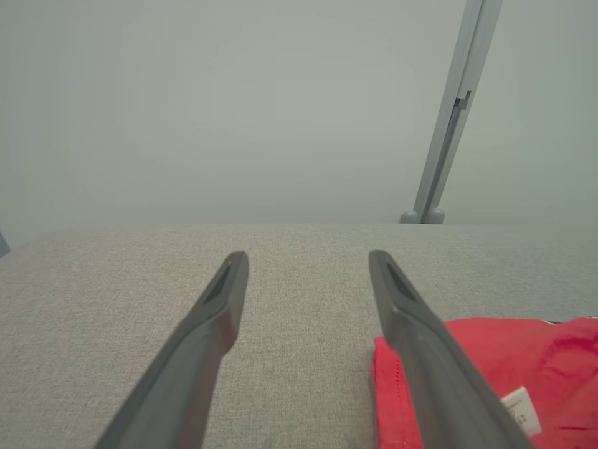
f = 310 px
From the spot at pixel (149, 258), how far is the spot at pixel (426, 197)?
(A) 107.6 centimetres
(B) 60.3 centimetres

(B) 60.3 centimetres

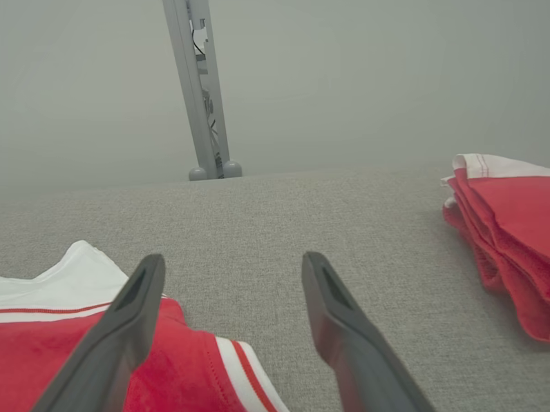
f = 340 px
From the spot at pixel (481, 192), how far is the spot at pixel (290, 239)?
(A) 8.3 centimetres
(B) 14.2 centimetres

(B) 14.2 centimetres

